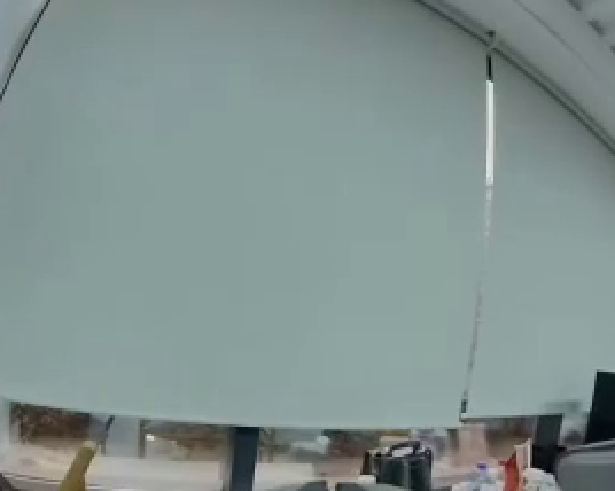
- How much distance separates the camera from the point at 143,446 in meters? No need to be exact.
- 1.1 meters.
- Is distance camera to the point at 327,81 smaller than 3 meters?
- Yep.
- Identify the one closer to the camera: the point at 531,301 or the point at 343,113.
- The point at 343,113.
- Could you check which is nearer to the camera, the point at 478,166 or the point at 439,354?
- The point at 439,354.
- How far is it from the point at 478,166 over to the point at 508,324 in meters? No need to be exact.
- 0.7 meters.
- I'd like the distance from the camera to the point at 508,324. Answer in meters. No need to be exact.
- 1.4 meters.
